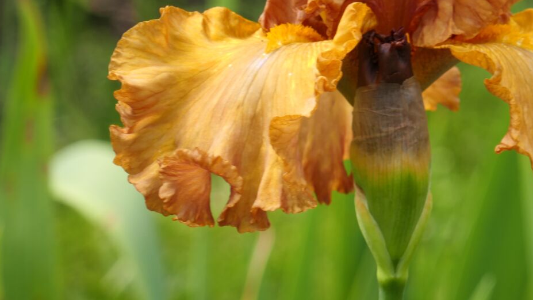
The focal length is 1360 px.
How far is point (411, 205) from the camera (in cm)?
28.9
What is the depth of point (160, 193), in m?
0.279
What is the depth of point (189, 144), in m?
0.281
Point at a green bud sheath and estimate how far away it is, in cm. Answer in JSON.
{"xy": [391, 159], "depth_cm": 28.7}
